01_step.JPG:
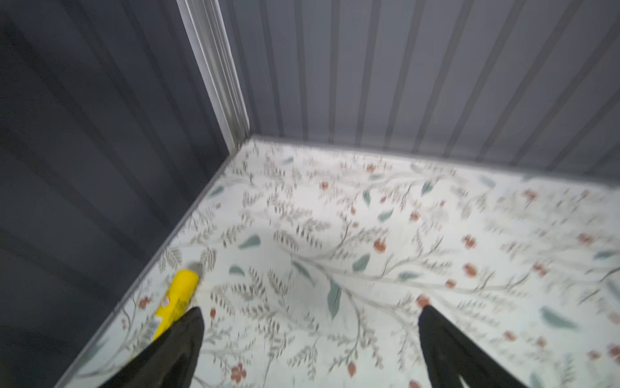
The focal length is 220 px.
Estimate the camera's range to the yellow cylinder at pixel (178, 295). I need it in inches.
The camera is 9.2 inches from the yellow cylinder at pixel (178, 295).
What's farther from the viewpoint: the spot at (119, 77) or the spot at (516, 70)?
The farther one is the spot at (516, 70).
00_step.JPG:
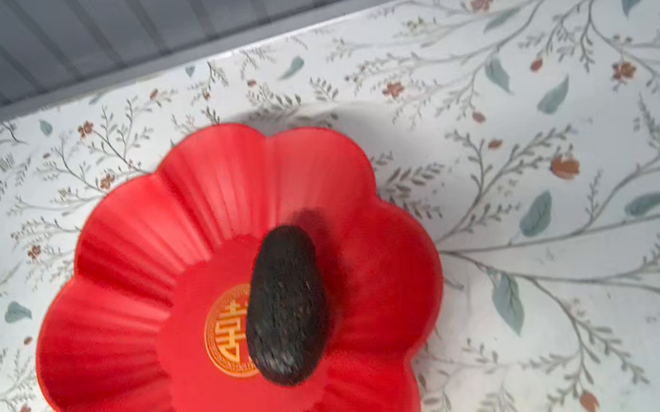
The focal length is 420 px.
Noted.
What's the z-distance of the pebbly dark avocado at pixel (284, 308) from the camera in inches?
I'd say 8.9 inches.
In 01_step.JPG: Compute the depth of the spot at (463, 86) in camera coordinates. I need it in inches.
I'd say 13.3 inches.
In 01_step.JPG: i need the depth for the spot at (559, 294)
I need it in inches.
9.4 inches, roughly.
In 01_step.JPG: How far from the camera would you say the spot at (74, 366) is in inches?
It's 9.8 inches away.
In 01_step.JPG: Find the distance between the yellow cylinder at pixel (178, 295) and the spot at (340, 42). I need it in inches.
approx 15.4 inches
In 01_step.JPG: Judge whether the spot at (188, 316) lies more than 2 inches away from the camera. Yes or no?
Yes.
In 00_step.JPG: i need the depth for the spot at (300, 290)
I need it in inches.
9.1 inches.
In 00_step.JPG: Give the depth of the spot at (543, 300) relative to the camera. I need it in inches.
The spot at (543, 300) sits about 9.9 inches away.
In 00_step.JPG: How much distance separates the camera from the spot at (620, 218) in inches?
It's about 10.4 inches away.
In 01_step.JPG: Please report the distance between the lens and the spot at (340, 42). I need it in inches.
13.4 inches from the camera.
